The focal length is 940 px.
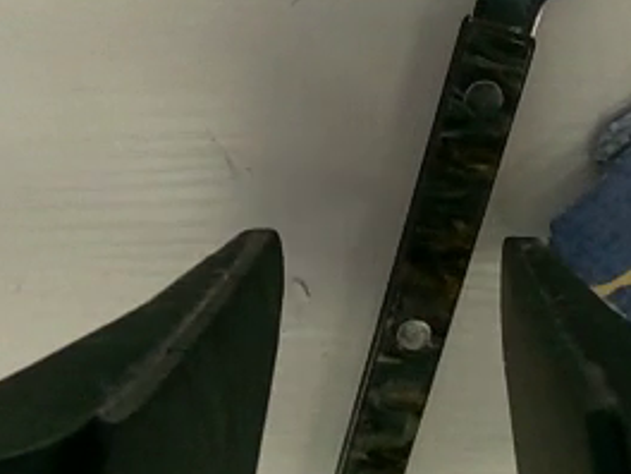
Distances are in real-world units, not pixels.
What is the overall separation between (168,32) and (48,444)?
101 mm

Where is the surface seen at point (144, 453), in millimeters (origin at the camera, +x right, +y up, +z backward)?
(-14, -18, -84)

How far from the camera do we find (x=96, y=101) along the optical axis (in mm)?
165

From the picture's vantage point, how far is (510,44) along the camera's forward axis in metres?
0.15

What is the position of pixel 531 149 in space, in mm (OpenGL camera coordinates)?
(38, 15, -161)

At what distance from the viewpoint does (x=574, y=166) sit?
161mm

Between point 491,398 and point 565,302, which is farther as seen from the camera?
point 491,398

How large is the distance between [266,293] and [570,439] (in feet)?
0.22

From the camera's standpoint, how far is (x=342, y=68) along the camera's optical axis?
0.16 m

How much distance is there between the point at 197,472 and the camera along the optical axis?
0.10 metres

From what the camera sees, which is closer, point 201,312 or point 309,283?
point 201,312

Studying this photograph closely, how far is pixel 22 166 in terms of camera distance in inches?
6.75

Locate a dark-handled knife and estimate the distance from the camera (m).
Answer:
[484,135], 0.154 m

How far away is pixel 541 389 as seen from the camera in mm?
99

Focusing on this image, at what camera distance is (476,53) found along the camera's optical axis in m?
0.15

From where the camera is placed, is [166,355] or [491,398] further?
[491,398]

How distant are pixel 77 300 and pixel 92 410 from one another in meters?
0.10
